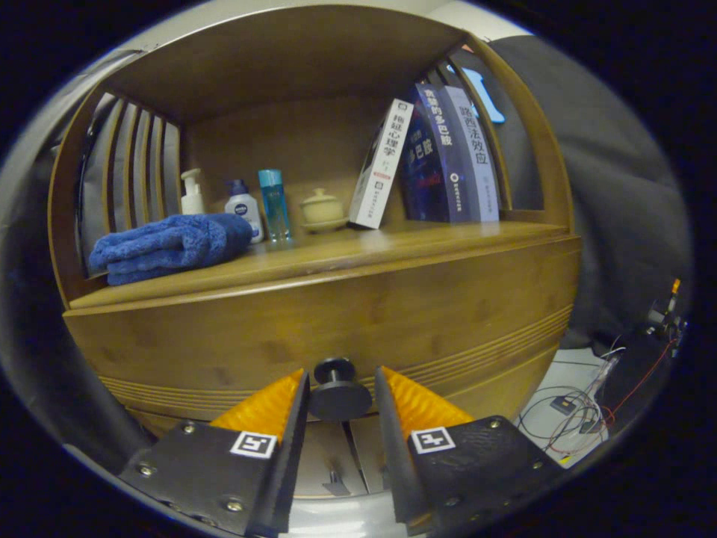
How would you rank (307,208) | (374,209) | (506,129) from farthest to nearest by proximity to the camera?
(506,129)
(307,208)
(374,209)

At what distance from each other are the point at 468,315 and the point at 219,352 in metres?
0.19

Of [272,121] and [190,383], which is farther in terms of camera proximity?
[272,121]

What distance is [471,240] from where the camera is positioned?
0.17 m

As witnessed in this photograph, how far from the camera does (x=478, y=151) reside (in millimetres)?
272

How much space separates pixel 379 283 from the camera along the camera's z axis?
0.505ft

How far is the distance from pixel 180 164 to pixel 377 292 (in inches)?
21.12

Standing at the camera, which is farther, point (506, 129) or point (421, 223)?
point (506, 129)

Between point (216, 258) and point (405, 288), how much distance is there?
6.49 inches

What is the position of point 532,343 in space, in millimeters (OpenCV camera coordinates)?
(190, 88, 203)

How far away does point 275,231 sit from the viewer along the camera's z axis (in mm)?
400

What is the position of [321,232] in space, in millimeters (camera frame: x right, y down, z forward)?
(-60, -69, 395)

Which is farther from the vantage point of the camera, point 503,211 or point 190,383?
point 503,211

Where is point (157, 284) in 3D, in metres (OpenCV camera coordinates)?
(-0.162, 0.012, 0.149)

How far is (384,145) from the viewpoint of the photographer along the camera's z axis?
12.23 inches

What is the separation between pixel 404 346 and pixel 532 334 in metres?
0.15

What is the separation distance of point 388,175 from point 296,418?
1.098 feet

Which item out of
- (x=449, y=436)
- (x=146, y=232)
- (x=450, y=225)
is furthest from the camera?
(x=450, y=225)

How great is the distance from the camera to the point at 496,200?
29.3 centimetres

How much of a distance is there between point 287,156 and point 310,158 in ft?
0.15

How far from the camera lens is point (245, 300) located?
0.453 ft

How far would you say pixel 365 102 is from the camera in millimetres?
442

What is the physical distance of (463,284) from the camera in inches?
6.65
